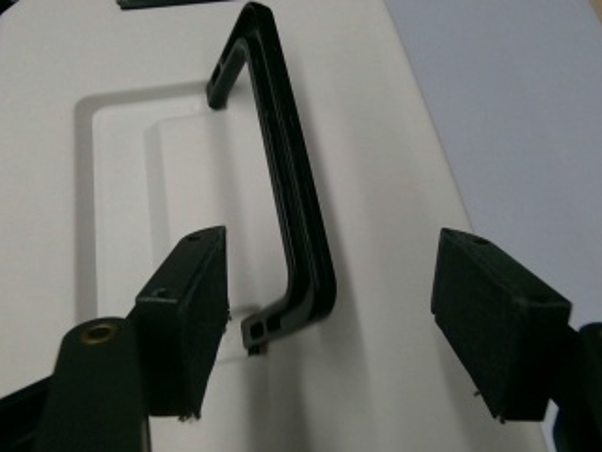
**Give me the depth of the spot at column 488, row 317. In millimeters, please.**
85 mm

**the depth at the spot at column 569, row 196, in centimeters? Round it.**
33 cm

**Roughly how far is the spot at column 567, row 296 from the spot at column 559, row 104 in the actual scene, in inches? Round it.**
7 in

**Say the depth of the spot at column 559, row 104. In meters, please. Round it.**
0.36 m

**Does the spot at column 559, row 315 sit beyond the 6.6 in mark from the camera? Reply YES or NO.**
NO

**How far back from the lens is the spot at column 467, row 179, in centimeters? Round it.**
33 cm

